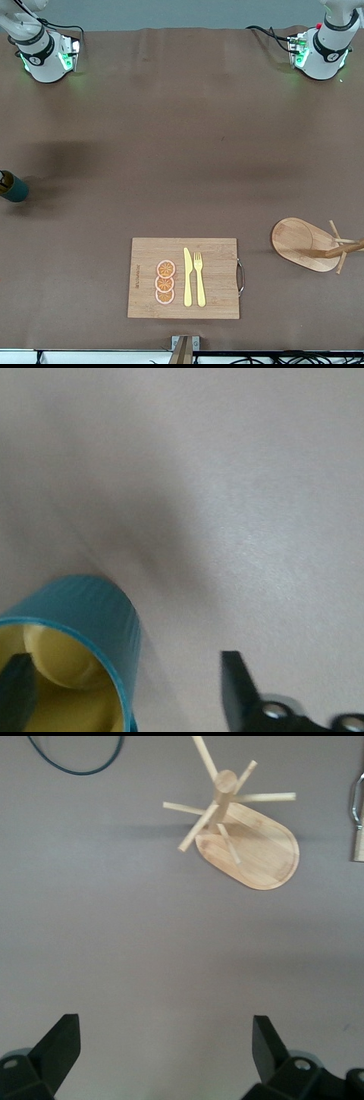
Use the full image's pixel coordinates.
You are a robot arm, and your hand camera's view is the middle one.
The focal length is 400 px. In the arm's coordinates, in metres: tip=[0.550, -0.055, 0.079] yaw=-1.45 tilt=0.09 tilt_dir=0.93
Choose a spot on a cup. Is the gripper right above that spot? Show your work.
Cup: at (51, 674)
Going straight down, the gripper lands at: (127, 664)
Gap right in the image ≈ -0.053 m
Gap up in the image ≈ -0.034 m
Image right, in the arm's axes = (cos(yaw), sin(yaw)) = (cos(-1.45), sin(-1.45)) = (0.121, -0.993)
Image up, in the arm's axes = (-sin(yaw), cos(yaw)) = (0.993, 0.121)
Move = gap right * image right + gap up * image up = -0.053 * (0.121, -0.993) + (-0.034) * (0.993, 0.121) = (-0.040, 0.049) m
Goal = tip + move = (0.550, -0.055) + (-0.040, 0.049) = (0.510, -0.006) m
Length of the move = sqrt((-0.040)^2 + 0.049^2) = 0.063 m
Lined up (within 0.02 m)? 0.063 >= 0.02, so no
